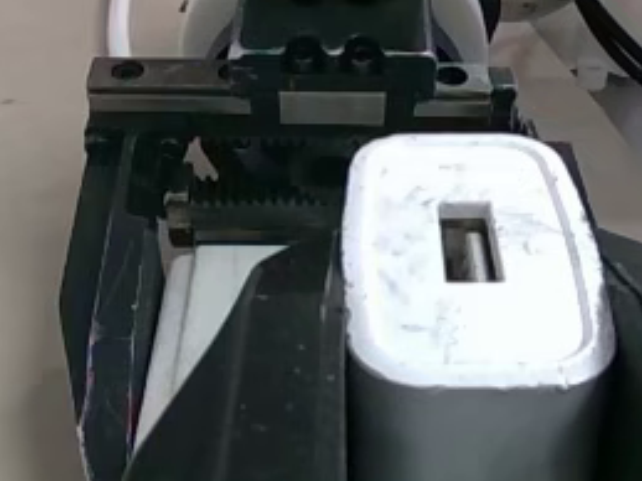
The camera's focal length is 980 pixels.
> Tell me the distance from the viewpoint to the spot at column 531, row 192.
about 9 cm
> Can you measure the spot at column 531, row 192 to the spot at column 492, row 343?
about 2 cm
> how far is the spot at column 204, row 390 from the spot at column 197, row 97 in real life
about 11 cm
